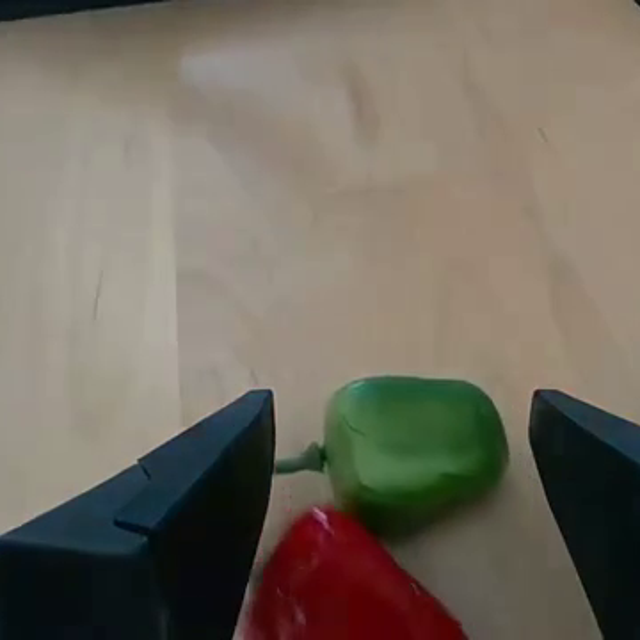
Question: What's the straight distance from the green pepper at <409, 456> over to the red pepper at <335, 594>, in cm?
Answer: 2.6 cm

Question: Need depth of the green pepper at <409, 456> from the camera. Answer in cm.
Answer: 10.1 cm

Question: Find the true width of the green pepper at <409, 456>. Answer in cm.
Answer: 3.2 cm

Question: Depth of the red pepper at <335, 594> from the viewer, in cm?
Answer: 9.6 cm

